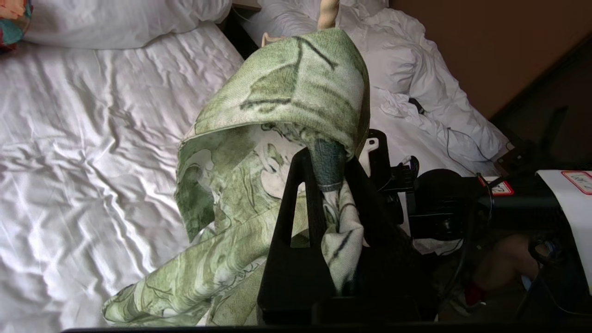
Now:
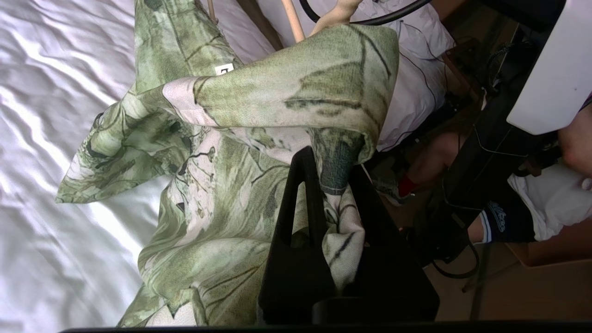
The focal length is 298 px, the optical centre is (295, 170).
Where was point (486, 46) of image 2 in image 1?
[541, 149]
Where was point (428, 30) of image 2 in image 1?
[477, 135]
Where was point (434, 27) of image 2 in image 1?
[483, 131]
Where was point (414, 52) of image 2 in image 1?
[465, 156]
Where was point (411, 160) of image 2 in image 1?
[476, 264]
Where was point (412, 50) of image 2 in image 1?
[463, 154]
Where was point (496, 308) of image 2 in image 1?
out of view
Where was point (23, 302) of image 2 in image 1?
out of view
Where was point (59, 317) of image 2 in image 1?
out of view
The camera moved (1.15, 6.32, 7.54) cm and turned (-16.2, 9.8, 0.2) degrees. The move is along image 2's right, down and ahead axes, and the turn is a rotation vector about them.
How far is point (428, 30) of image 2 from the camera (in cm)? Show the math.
Same point in image 1: (477, 135)
Lens distortion: small
Corrected for the turn = (477, 135) rotated by (16.2, -9.8, -0.2) degrees = (423, 51)
Disparity in y = 51 - 30 = 21 px
Pixels from centre = 51 - 170 = -119 px
Depth = (focal length × move down - pixels from centre × move ahead) / disparity = (298 × 6.32 - (-119) × 7.54) / 21 = (1883.36 - (-897.26)) / 21 = 2780.62 / 21 = 132.4 cm
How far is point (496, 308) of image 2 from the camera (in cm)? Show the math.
Same point in image 1: out of view, so can't triangulate
Depth by eye ≈ 157.9 cm
